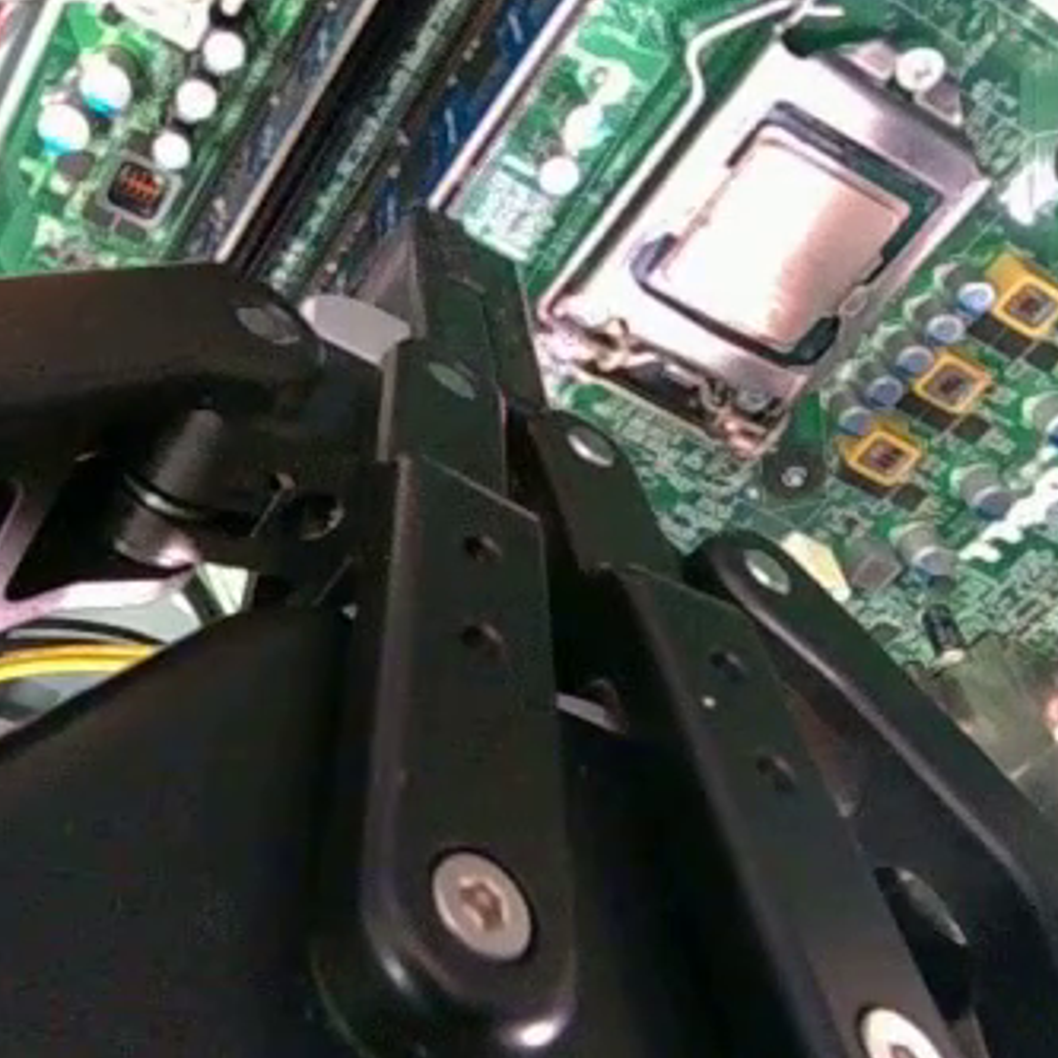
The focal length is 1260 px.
Operator: If the arm reached for the image centre instead of the processor socket at pixel (789,208), which way would it be off from the processor socket at pixel (789,208), left or right?
1) left 2) right
Robot: 1)
Operator: To protect a centred gripper from the processor socket at pixel (789,208), on which side should a bumper pad go, right or left?
1) left 2) right
Robot: 2)
